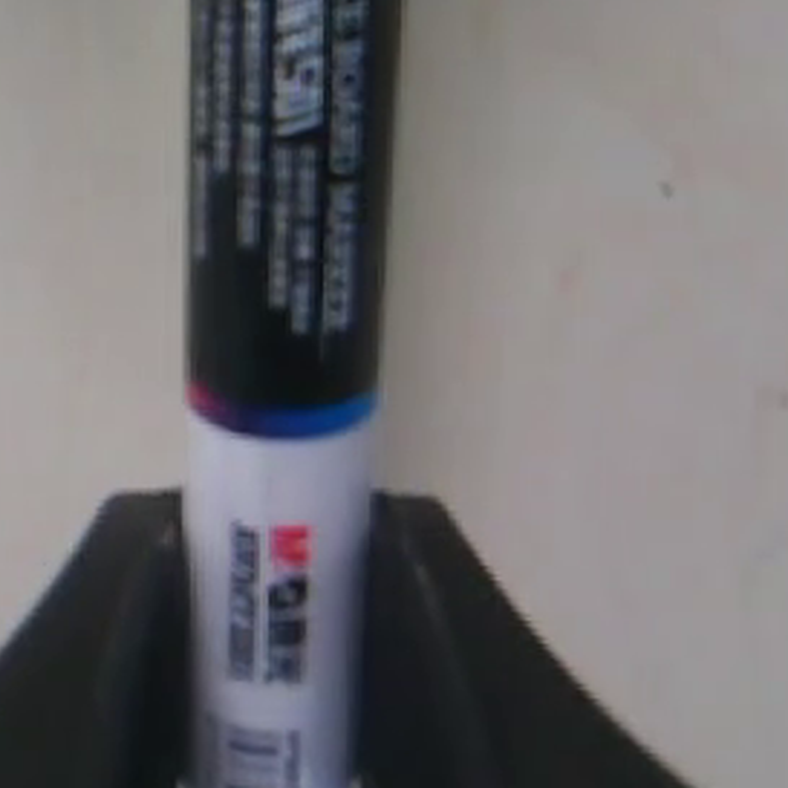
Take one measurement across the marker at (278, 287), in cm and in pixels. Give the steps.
True size ≈ 1.3 cm
Opposite edges: (190, 287), (380, 289)
Size in the image = sqrt((380 - 190)^2 + (289 - 287)^2) = 190 px
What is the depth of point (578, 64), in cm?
11.7
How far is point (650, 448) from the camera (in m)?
0.130
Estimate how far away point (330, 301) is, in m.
0.090
